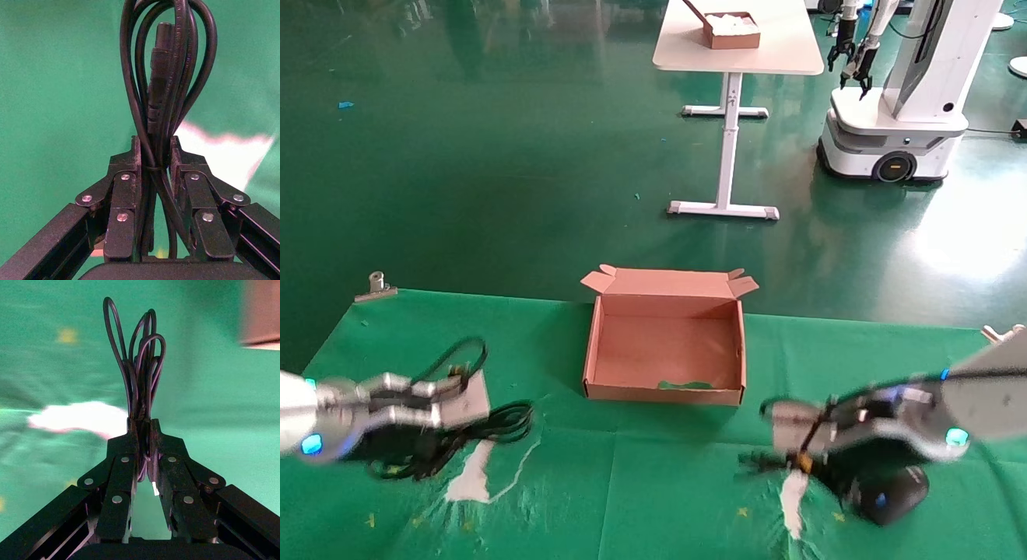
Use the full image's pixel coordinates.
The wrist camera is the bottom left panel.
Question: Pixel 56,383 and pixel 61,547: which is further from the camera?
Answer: pixel 56,383

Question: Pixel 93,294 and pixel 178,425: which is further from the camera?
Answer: pixel 178,425

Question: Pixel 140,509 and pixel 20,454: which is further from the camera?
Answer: pixel 140,509

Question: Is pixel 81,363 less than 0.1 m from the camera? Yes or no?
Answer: no

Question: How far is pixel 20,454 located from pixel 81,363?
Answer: I'd say 0.091 m.

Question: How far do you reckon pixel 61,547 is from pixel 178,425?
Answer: Just about 0.175 m.

